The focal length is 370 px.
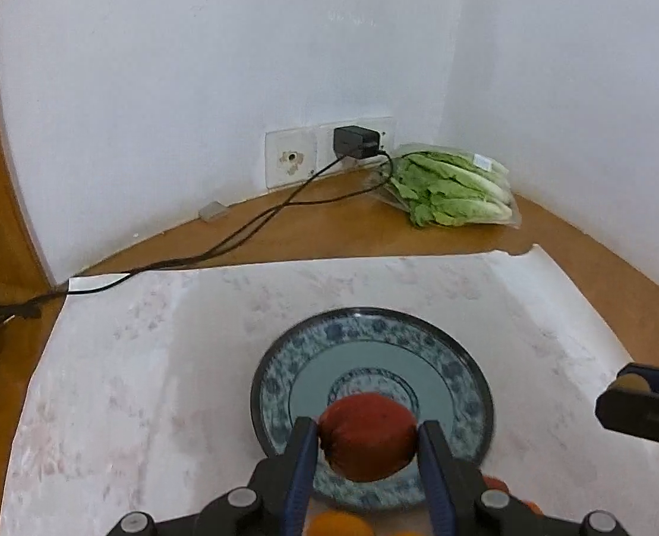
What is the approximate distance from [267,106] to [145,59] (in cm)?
19.0

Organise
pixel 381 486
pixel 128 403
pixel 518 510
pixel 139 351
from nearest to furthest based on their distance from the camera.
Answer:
pixel 518 510
pixel 381 486
pixel 128 403
pixel 139 351

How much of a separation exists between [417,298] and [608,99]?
1.674 ft

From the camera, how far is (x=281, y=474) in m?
0.083

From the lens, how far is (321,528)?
15.7cm

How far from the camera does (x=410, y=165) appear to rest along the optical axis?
0.513m

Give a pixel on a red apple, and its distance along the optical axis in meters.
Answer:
(369,435), 0.103 meters

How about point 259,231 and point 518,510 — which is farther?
point 259,231

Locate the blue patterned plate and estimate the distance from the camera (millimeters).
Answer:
(439, 366), 278 millimeters

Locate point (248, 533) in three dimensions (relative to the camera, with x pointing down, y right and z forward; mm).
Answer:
(57, -20, 63)

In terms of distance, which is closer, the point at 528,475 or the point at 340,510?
the point at 340,510

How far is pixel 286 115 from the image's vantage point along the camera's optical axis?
1.638ft

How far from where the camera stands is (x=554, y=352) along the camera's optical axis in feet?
0.983

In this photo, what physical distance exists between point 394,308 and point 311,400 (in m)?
0.133

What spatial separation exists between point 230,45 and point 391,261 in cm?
34.2

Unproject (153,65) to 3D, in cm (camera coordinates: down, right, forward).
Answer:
(-24.0, -20.3, 33.7)

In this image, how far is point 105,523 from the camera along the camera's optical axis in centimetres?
16.2

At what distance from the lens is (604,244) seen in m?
0.529

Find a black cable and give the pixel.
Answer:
(239, 242)

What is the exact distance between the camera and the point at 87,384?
0.251 m
